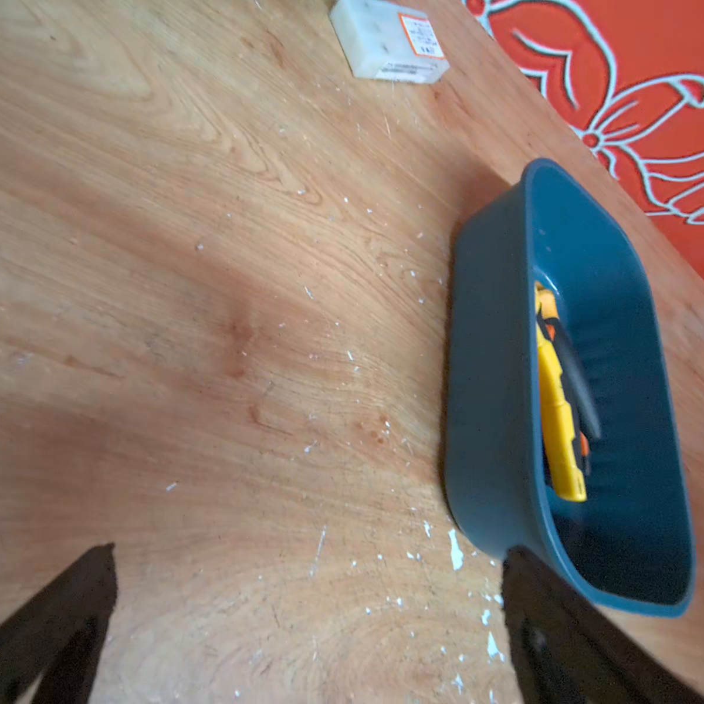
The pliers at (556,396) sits 23 cm from the gripper's fingertips.
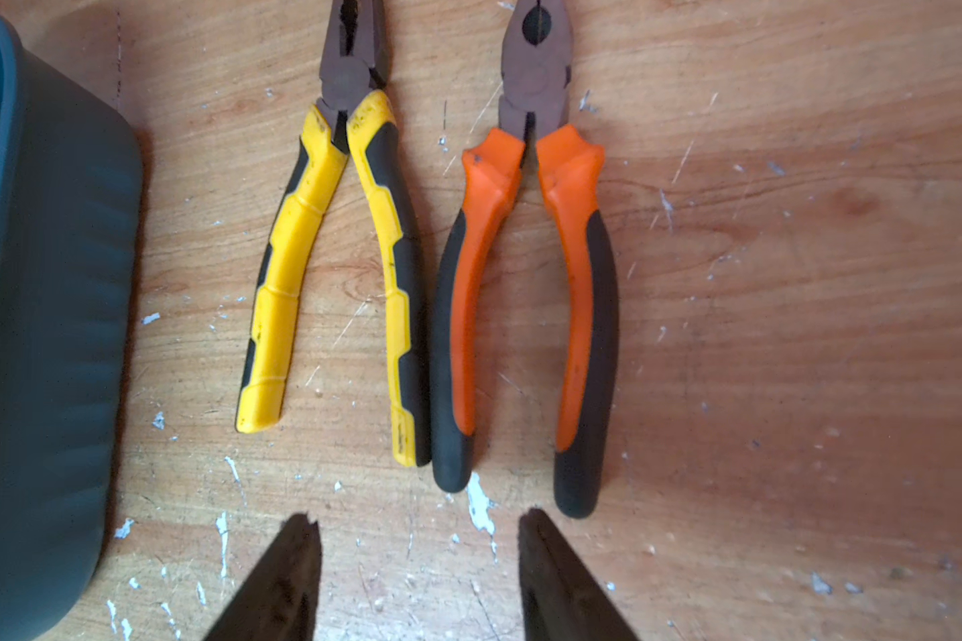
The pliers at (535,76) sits 13 cm from the gripper's fingertips.
